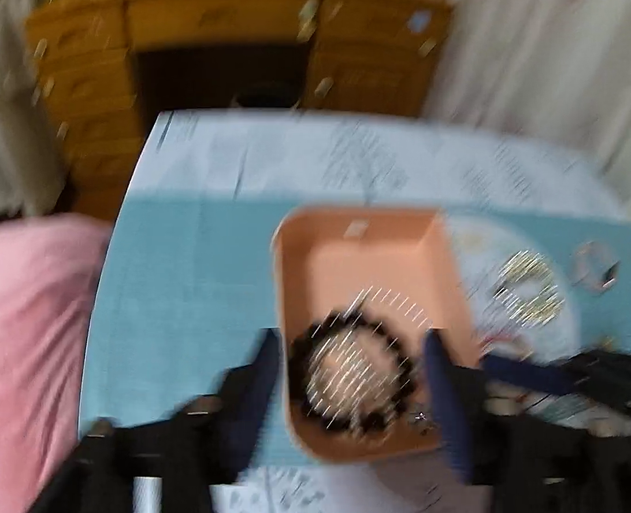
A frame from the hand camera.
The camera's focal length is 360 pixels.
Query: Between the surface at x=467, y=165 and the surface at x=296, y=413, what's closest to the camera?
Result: the surface at x=296, y=413
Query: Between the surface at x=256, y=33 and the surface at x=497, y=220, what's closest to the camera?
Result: the surface at x=497, y=220
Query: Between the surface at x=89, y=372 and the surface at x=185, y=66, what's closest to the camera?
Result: the surface at x=89, y=372
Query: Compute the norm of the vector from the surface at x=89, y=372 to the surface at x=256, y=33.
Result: roughly 82.7 centimeters
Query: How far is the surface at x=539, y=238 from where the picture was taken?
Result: roughly 33.5 centimeters
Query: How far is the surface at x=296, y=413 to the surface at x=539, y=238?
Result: roughly 31.0 centimeters
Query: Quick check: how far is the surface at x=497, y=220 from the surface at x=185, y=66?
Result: roughly 94.0 centimeters
